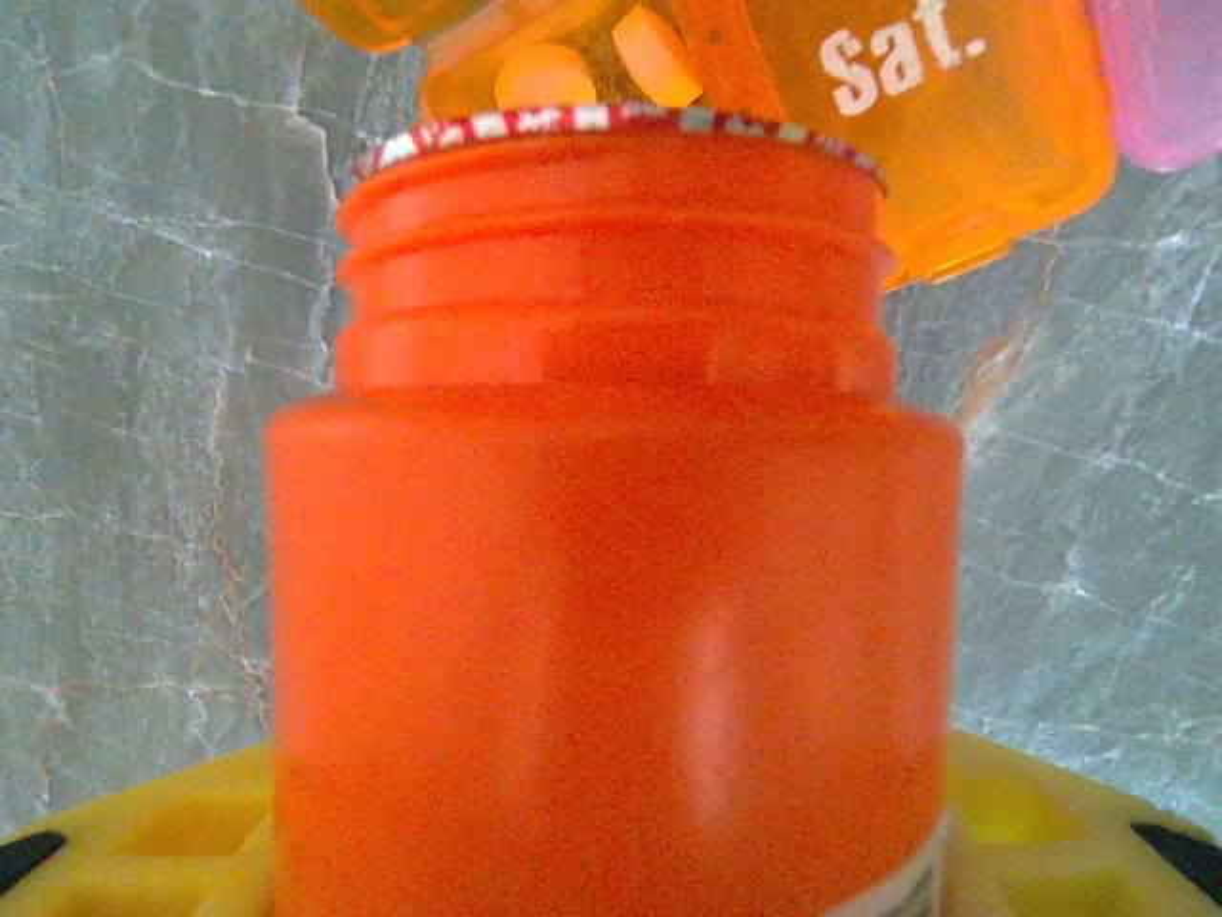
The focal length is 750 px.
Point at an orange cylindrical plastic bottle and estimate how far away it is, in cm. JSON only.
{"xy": [617, 516], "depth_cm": 4.7}
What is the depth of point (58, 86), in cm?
10.1
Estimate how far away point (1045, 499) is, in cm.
10.4
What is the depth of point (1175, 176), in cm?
8.4
